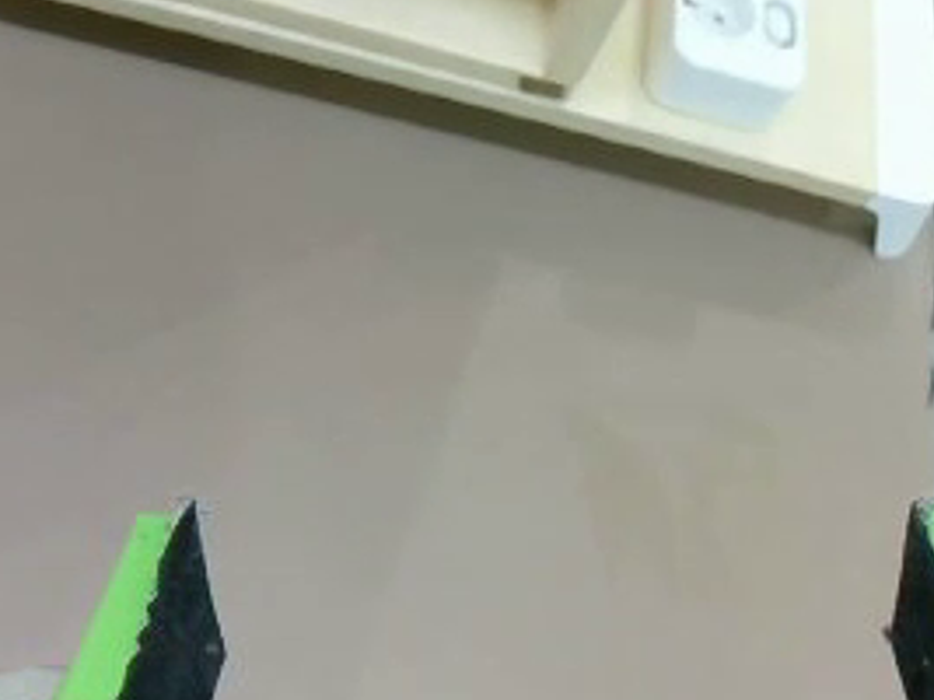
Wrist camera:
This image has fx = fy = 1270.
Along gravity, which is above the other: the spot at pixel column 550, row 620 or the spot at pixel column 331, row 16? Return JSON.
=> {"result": "spot at pixel column 331, row 16"}
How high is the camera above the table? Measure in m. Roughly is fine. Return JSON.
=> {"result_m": 0.54}
